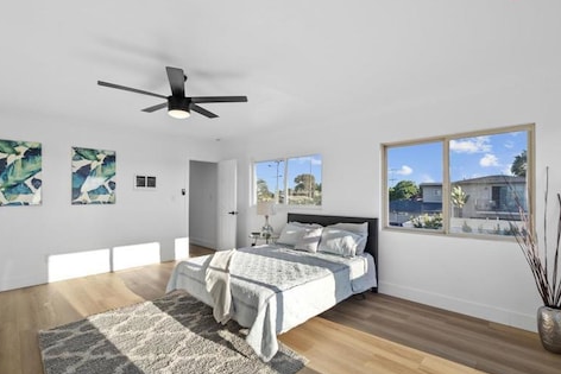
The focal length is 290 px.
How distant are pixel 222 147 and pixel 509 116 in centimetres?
512

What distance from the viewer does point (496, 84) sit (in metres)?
3.13

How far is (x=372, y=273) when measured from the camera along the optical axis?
3.73 m

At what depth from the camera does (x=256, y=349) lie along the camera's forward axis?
221cm

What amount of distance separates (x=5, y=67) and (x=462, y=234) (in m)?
5.07

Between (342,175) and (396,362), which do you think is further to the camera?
(342,175)

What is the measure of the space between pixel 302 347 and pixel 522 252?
95.2 inches

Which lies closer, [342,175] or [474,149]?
[474,149]

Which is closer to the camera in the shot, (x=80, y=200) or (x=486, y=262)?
(x=486, y=262)

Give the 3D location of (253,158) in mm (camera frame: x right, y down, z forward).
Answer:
(-560, -577, 5941)

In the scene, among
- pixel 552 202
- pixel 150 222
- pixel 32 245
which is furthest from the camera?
pixel 150 222

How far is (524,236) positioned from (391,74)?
2135 mm

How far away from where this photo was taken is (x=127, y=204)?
522 cm

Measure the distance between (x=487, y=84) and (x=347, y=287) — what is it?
2686 mm

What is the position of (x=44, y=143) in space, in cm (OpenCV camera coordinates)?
(-362, -67, 437)

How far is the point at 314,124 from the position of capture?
4.77m

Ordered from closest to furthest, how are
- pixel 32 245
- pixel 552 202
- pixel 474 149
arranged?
1. pixel 552 202
2. pixel 474 149
3. pixel 32 245

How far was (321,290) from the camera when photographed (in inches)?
113

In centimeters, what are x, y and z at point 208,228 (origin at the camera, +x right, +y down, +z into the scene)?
(-184, 107, 726)

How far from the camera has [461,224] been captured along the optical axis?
11.2 ft

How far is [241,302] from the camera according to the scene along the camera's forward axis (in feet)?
8.34

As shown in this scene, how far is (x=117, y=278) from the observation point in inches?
178

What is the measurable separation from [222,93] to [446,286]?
3.47 m
